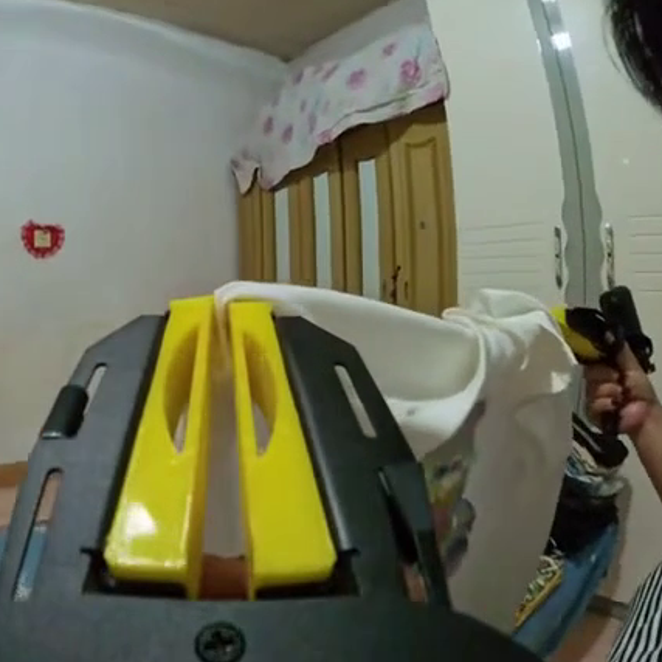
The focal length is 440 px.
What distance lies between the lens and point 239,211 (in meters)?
3.418

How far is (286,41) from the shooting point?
123.48 inches

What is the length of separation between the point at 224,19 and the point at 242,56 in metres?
0.451

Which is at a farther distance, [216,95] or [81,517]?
[216,95]

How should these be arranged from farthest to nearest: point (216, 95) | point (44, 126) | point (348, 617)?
point (216, 95) > point (44, 126) > point (348, 617)

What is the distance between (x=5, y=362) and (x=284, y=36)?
3298 millimetres

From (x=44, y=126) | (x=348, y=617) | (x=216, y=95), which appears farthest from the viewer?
(x=216, y=95)

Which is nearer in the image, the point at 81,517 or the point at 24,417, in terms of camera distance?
the point at 81,517

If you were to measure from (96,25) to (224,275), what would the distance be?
7.228ft

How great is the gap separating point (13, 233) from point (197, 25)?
7.028 ft

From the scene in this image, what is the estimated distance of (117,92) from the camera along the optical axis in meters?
2.560

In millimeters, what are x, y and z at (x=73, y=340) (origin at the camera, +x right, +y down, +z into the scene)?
(-1753, 73, 2628)

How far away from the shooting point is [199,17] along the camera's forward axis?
2690 millimetres

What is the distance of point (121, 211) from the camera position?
2.745 metres

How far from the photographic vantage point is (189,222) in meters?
3.136

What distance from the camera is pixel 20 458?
237.4 cm

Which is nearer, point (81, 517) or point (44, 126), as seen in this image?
point (81, 517)

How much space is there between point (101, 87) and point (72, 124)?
36.7 centimetres

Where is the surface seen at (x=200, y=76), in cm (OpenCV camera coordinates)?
(-94.0, -202.4, 297.9)

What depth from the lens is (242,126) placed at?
10.901ft

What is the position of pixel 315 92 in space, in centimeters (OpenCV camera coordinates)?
(-3.9, -154.3, 259.9)

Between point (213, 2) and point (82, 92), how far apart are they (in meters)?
1.165

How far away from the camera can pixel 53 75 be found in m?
2.232
